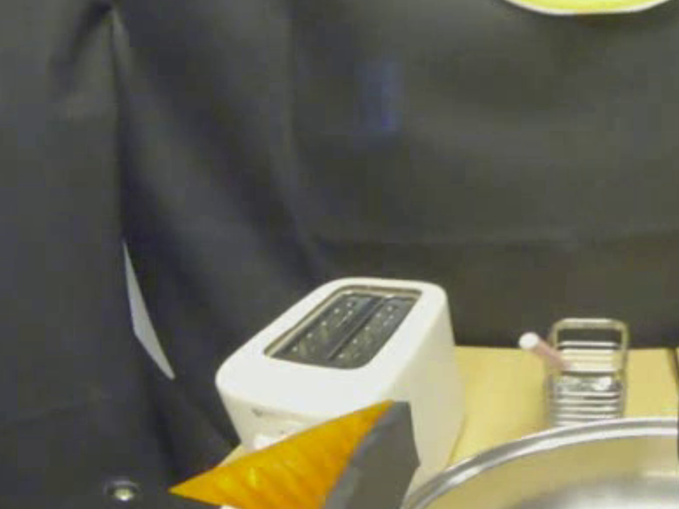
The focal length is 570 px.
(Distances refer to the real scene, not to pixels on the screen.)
(1) Find the distance between the spot at 643,298 and the spot at 515,403.
Solution: 231 mm
(2) Please give distance of the spot at 534,233 from the spot at 424,453.
Solution: 356 mm
(3) Work out how far the spot at 475,30 is from the camera's viewpoint.
Solution: 587 mm
